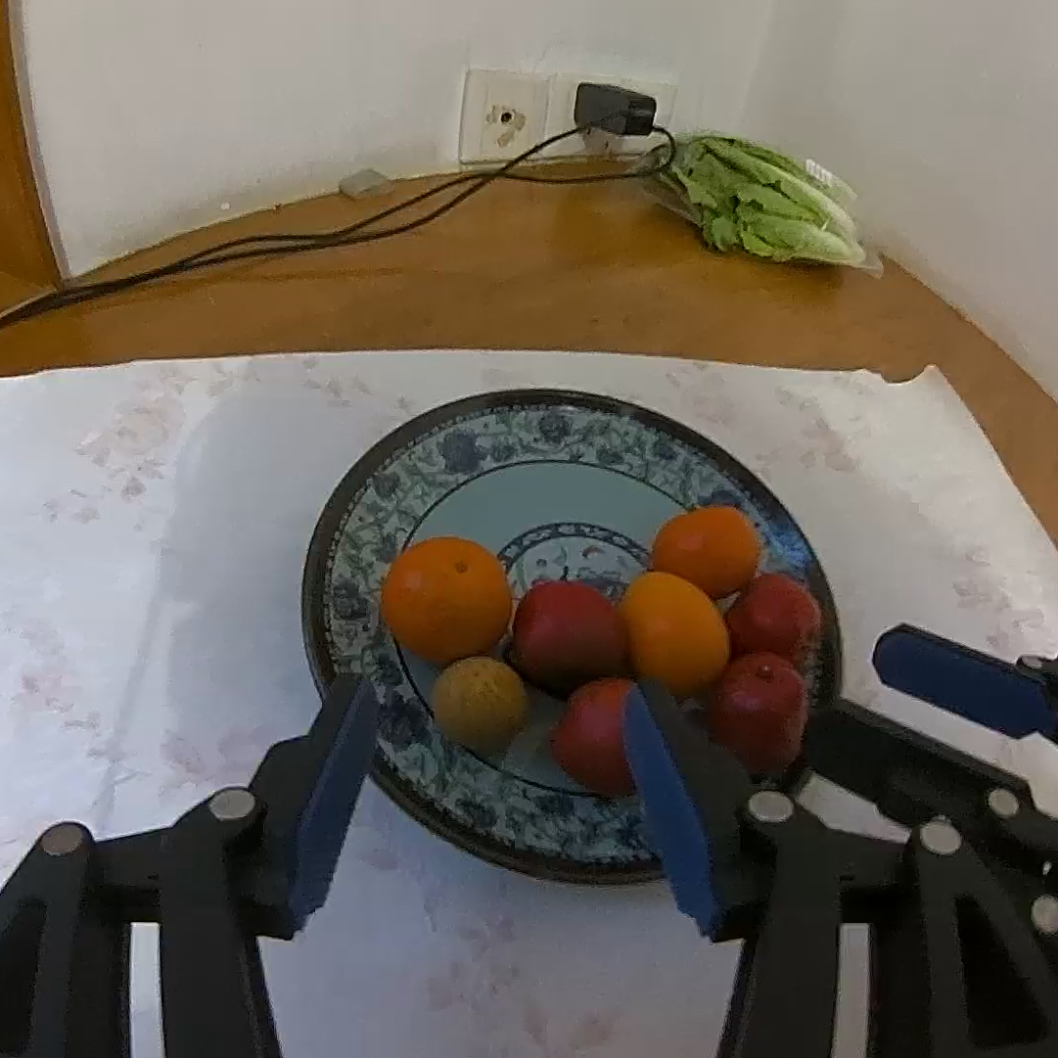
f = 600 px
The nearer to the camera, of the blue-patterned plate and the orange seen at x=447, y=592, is the orange.
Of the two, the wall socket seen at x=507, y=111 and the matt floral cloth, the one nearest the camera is the matt floral cloth.
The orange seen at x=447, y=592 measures 3.5 cm across.
